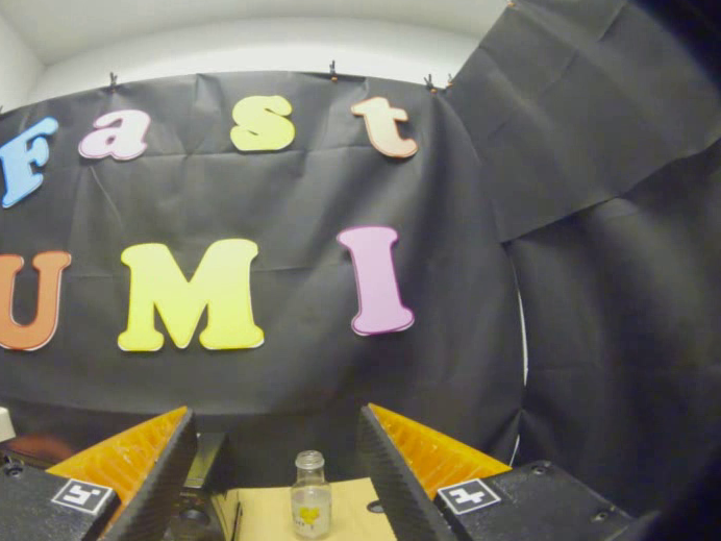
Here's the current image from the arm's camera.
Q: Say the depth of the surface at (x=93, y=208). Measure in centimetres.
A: Depth: 66.5 centimetres.
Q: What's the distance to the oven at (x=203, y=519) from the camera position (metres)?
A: Roughly 0.267 metres.
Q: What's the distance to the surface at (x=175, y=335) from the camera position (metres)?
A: About 0.667 metres.
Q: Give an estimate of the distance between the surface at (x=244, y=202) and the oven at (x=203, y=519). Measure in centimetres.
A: I'd say 79.8 centimetres.
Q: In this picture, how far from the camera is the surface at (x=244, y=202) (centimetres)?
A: It's about 82.3 centimetres away.
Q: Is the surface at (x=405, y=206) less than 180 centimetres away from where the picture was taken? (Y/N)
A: Y.
